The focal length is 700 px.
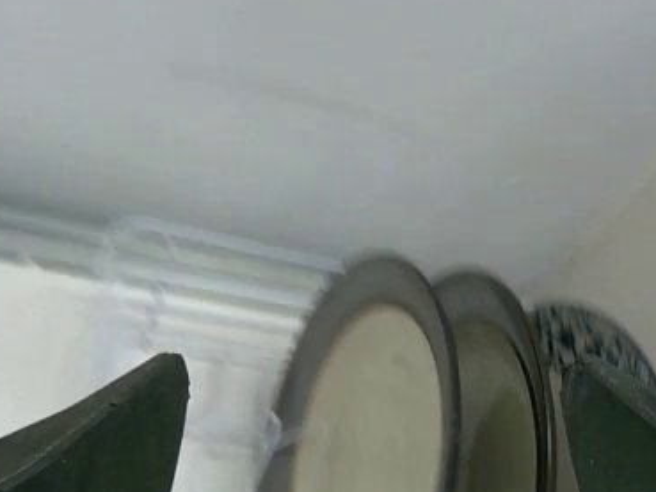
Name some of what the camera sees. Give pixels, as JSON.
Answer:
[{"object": "blue floral plate", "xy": [573, 347]}]

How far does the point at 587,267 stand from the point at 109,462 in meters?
0.546

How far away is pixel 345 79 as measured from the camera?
0.470 metres

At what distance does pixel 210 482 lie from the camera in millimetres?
451

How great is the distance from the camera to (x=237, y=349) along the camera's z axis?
0.515 m

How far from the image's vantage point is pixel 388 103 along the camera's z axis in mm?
485

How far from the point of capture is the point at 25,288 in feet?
1.611

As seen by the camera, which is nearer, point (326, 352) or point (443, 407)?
point (443, 407)

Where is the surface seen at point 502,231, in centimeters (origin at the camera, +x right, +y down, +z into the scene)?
(14.8, -1.2, 58.4)

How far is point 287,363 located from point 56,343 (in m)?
0.152

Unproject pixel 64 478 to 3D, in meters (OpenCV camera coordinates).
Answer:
(-0.034, 0.030, 0.093)

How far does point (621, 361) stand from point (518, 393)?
0.261 ft

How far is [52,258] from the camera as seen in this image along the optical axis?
51.3cm

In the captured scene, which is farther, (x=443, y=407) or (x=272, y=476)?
(x=272, y=476)

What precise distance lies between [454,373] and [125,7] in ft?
0.970

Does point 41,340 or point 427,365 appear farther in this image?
point 41,340

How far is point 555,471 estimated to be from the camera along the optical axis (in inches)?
11.74

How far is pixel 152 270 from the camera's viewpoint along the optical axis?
20.98 inches
